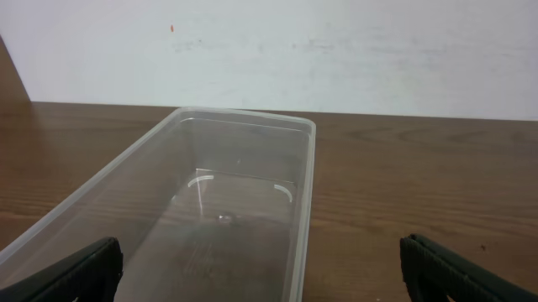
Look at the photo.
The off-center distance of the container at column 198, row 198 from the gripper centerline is 9.6 centimetres left.
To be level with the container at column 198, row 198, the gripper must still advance 22.8 centimetres.
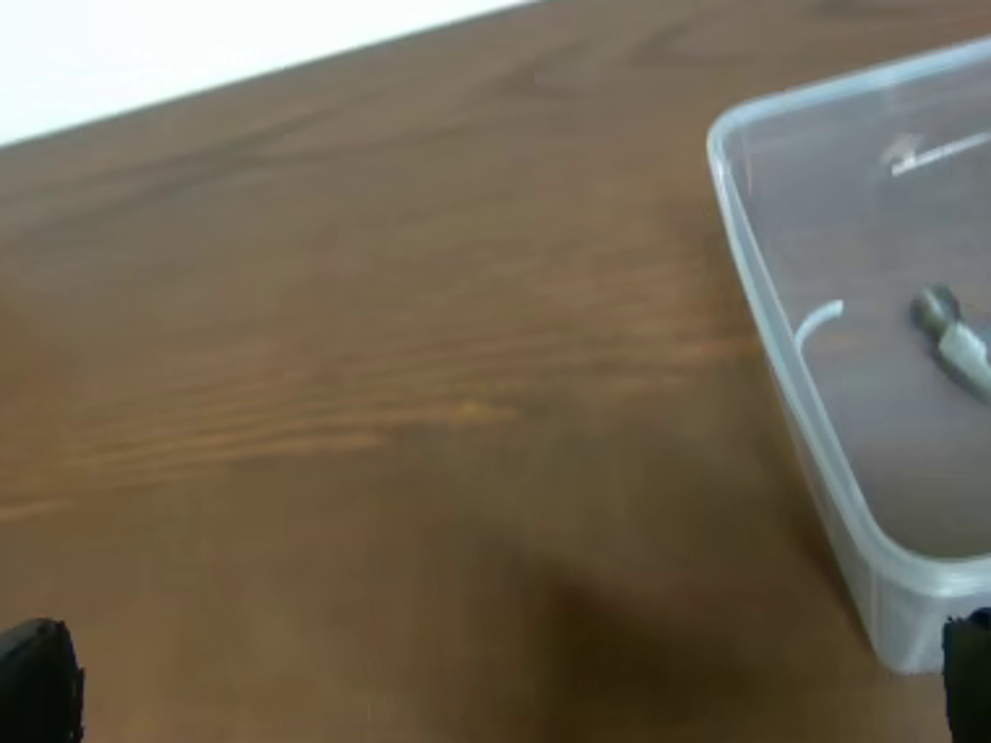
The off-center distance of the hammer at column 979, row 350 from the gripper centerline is 16.2 centimetres right.
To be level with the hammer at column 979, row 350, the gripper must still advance 21.0 centimetres.
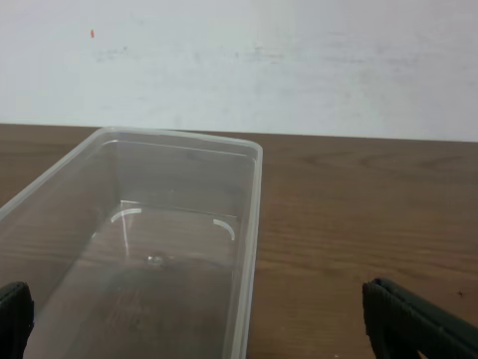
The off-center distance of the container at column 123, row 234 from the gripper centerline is 9.6 centimetres left.
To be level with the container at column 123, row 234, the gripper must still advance 22.9 centimetres.
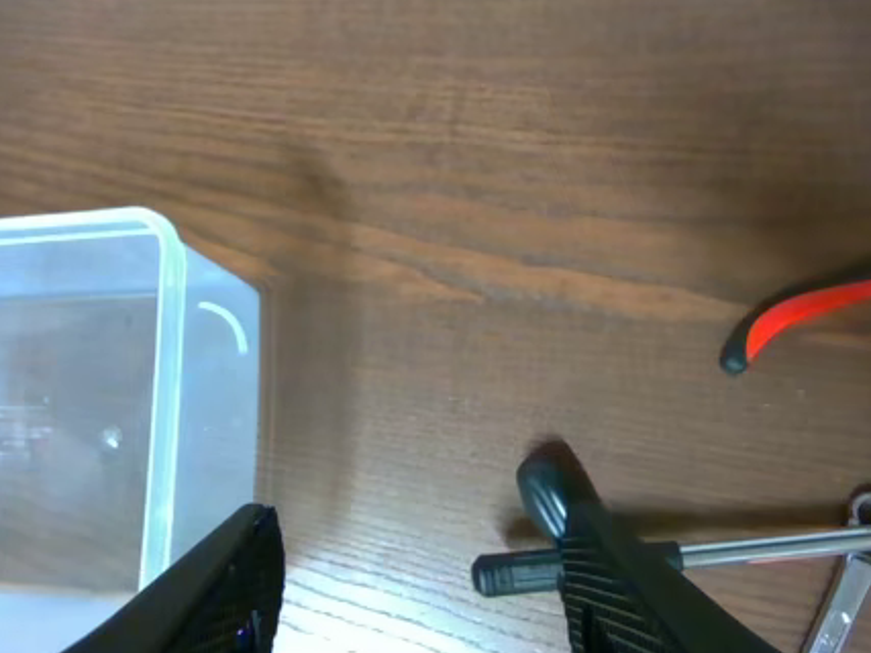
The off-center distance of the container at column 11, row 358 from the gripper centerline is 23.4 centimetres left.
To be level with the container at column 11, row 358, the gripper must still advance 26.4 centimetres.
